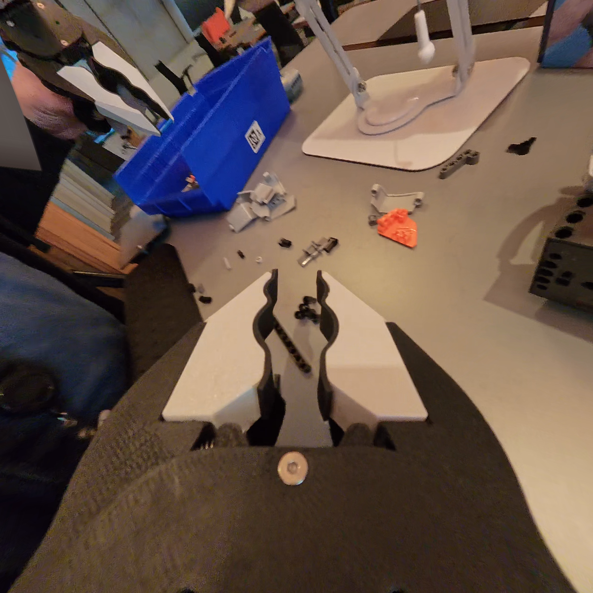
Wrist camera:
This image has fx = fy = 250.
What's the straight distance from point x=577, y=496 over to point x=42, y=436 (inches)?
12.7
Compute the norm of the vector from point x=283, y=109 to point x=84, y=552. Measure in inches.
22.4
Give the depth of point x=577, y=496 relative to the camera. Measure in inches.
4.4
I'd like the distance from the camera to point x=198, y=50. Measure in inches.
190.2
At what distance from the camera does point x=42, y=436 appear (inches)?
7.3
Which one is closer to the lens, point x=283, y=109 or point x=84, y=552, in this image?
point x=84, y=552
